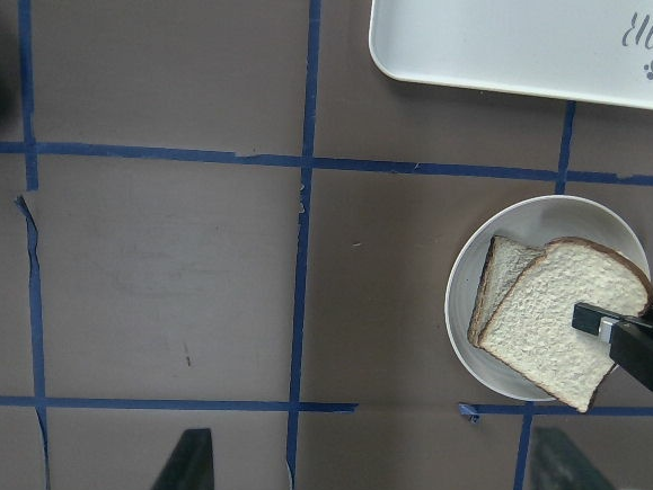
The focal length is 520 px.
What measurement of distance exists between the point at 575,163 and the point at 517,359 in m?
0.19

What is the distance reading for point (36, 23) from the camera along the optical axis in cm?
44.1

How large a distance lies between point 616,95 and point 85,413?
58.5 centimetres

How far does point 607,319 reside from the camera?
428 millimetres

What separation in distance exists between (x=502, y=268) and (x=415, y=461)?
0.22m

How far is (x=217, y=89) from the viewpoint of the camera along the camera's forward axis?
461mm

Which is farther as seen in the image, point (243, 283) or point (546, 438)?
point (243, 283)

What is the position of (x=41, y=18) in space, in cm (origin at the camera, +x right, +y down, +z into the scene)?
(-23.9, -19.0, 44.1)

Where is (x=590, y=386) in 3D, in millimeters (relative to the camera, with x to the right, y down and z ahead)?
(242, 130, 476)

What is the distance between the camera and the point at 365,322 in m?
0.51

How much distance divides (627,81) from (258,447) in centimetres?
49.6

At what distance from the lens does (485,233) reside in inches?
18.98

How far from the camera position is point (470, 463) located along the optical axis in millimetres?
540

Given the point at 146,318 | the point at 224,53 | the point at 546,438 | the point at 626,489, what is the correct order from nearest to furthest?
the point at 546,438 → the point at 224,53 → the point at 146,318 → the point at 626,489

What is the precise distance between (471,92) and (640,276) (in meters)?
0.22

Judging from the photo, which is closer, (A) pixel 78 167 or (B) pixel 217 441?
(A) pixel 78 167

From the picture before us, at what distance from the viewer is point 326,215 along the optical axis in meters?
0.49

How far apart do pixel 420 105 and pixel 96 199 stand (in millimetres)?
303

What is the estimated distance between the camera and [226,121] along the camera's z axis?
466 millimetres

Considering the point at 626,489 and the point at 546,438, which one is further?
the point at 626,489

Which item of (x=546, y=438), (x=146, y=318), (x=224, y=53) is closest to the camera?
(x=546, y=438)

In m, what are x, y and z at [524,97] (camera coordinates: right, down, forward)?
(0.182, -0.136, 0.482)

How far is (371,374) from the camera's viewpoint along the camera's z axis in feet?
1.69
